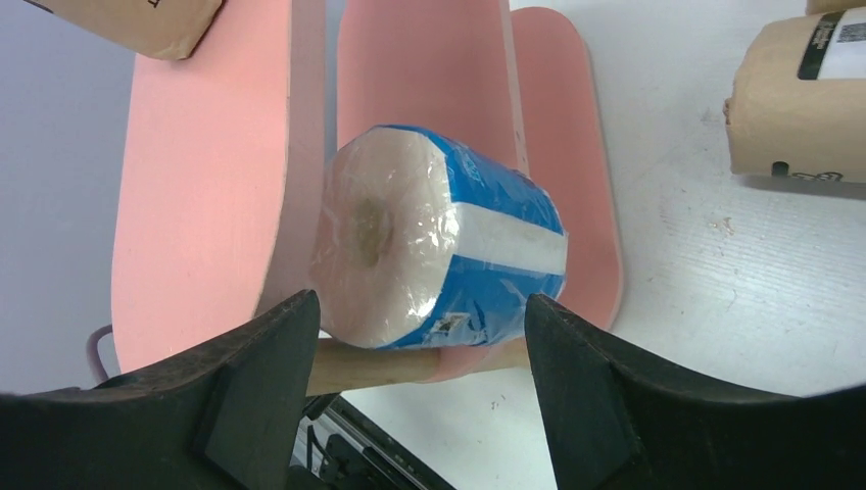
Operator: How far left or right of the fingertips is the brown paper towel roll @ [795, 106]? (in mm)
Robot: right 233 mm
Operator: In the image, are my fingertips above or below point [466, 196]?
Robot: below
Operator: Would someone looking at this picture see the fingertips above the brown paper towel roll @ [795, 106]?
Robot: no
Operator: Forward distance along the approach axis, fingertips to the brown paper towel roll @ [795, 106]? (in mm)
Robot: 161 mm
